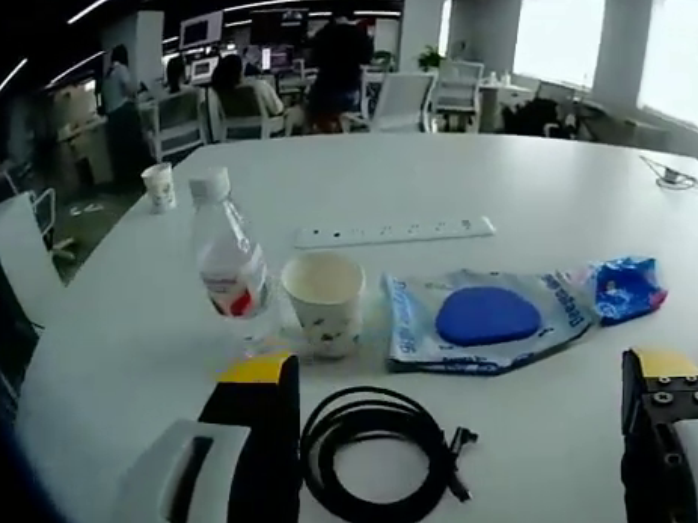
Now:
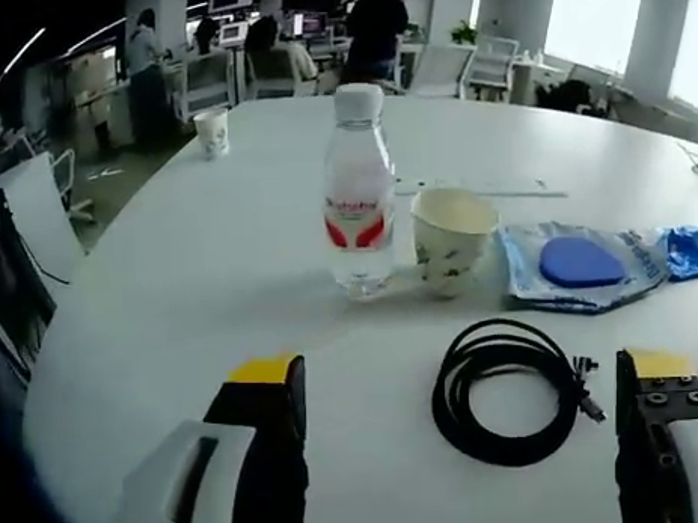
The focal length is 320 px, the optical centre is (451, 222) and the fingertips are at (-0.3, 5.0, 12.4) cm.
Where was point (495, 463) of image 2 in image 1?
out of view
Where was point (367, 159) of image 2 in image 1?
[223, 238]
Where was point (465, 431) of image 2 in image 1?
[332, 495]
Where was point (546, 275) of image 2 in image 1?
[441, 332]
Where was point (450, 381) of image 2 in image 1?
[322, 444]
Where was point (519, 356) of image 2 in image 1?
[390, 423]
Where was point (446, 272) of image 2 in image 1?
[322, 336]
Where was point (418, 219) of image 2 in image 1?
[285, 288]
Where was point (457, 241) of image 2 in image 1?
[319, 311]
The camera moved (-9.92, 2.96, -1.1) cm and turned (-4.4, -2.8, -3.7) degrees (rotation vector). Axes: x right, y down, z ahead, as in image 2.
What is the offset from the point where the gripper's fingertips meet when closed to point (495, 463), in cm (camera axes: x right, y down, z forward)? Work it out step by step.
In image 1: out of view, so can't triangulate
Depth by eye ≈ 16.4 cm
Right of the camera ≈ 2.8 cm
Down from the camera ≈ 15.8 cm
Offset = (right, down, depth) − fingertips = (2.8, 15.8, 16.4) − (-0.3, 5.0, 12.4) = (3.1, 10.8, 4.0) cm
If I closed now, would that point be between the fingertips? no
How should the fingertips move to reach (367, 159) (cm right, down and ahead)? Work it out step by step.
In image 1: (223, 238)
Lens distortion: too large to triangulate
Depth by eye ≈ 20.3 cm
Right of the camera ≈ -5.6 cm
Down from the camera ≈ -4.2 cm
Offset = (right, down, depth) − fingertips = (-5.6, -4.2, 20.3) − (-0.3, 5.0, 12.4) = (-5.3, -9.2, 7.9) cm
If I closed now, would that point be between the fingertips? no
